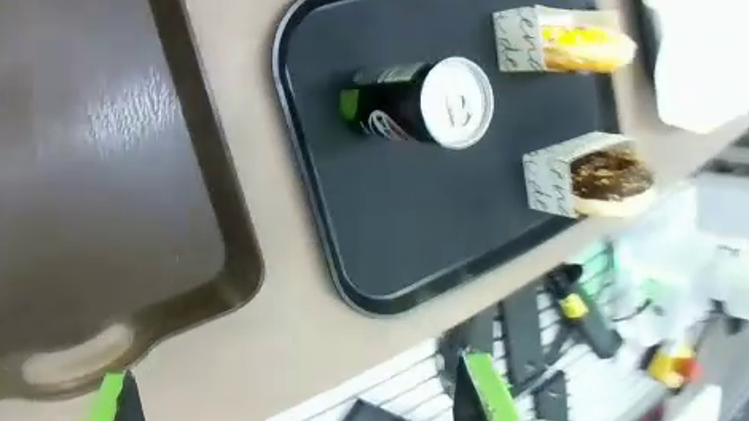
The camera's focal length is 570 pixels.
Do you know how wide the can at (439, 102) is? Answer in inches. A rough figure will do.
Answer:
2 in
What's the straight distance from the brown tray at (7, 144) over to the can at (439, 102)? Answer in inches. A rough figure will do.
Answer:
11 in
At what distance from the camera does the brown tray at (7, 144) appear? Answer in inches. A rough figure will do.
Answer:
13 in
